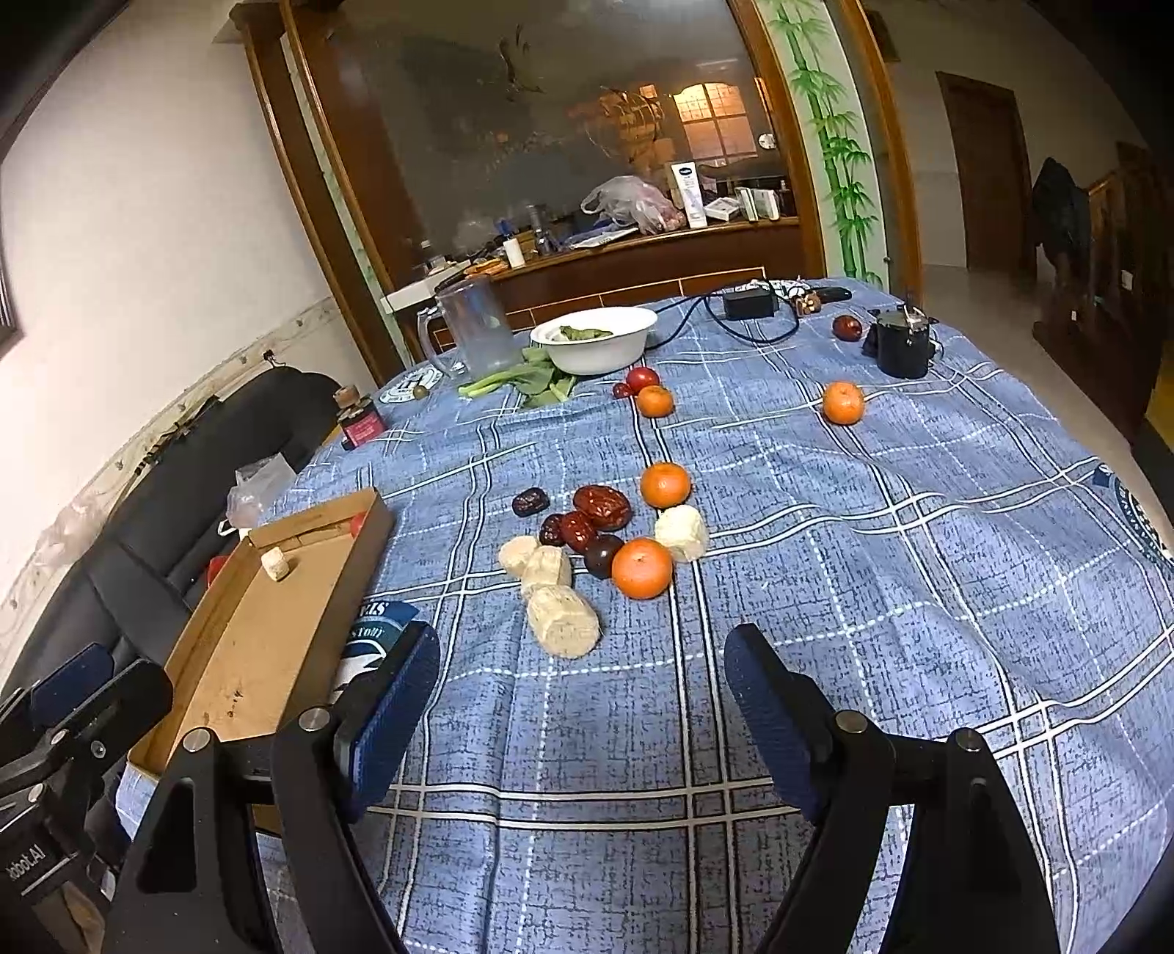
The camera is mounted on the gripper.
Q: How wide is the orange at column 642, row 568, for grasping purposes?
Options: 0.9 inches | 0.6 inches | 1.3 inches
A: 1.3 inches
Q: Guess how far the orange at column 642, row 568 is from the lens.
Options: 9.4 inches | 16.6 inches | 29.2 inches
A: 9.4 inches
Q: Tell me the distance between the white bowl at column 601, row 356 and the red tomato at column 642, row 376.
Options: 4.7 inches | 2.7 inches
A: 2.7 inches
